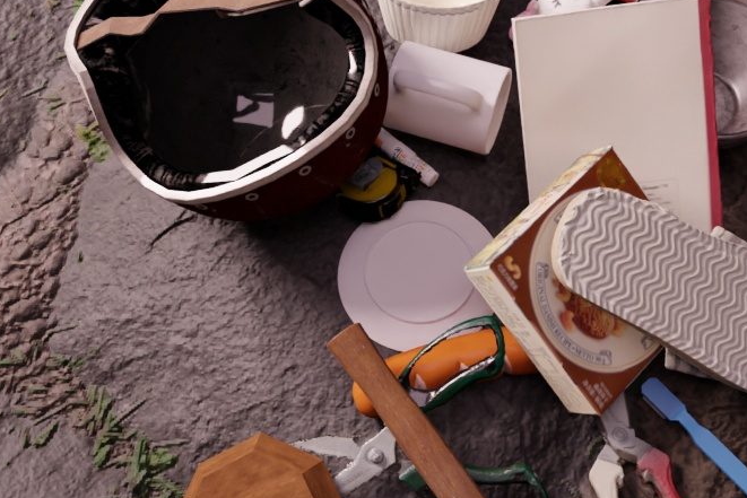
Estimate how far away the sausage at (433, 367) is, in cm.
79.0
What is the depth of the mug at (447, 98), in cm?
84.6
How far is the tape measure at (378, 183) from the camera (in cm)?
85.3
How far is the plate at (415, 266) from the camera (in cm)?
83.7
